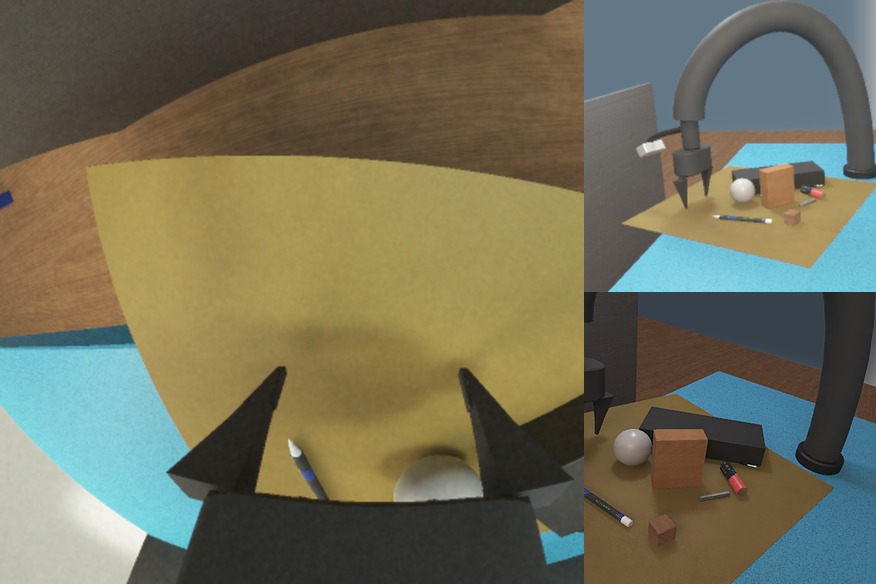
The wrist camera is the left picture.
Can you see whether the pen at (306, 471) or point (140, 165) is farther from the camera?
pen at (306, 471)

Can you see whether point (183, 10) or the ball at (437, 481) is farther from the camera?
point (183, 10)

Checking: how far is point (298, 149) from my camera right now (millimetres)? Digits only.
950

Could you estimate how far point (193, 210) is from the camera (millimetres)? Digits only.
132

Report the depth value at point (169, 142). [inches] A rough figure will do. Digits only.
41

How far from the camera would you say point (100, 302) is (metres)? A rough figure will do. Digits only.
1.64

